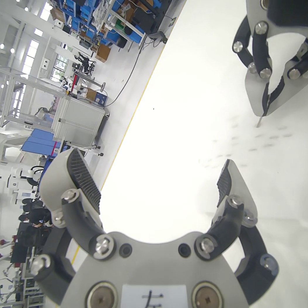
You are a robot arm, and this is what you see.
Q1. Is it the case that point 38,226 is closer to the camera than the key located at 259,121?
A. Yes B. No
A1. B. No

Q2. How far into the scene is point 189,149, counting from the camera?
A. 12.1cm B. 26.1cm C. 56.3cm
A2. B. 26.1cm

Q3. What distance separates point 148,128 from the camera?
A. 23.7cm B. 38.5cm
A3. B. 38.5cm

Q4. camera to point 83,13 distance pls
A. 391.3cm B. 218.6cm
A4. A. 391.3cm

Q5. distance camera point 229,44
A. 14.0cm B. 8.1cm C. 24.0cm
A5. C. 24.0cm

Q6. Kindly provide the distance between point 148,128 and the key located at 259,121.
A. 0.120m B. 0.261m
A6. B. 0.261m

